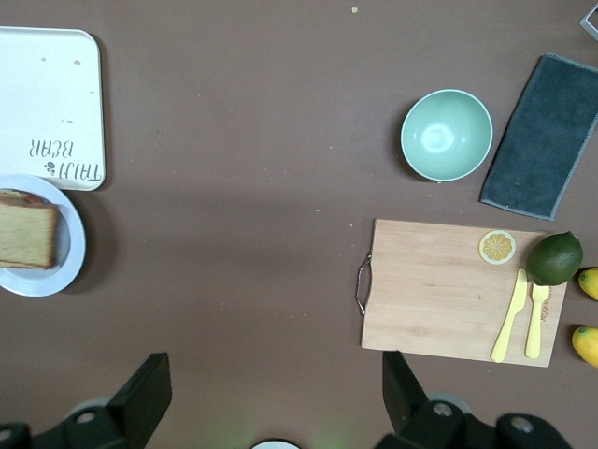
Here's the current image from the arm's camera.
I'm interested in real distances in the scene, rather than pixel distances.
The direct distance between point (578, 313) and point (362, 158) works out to 45.9 cm.
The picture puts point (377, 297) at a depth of 62.9 cm.
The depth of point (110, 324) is 69.7 cm.
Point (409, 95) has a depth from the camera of 57.5 cm.
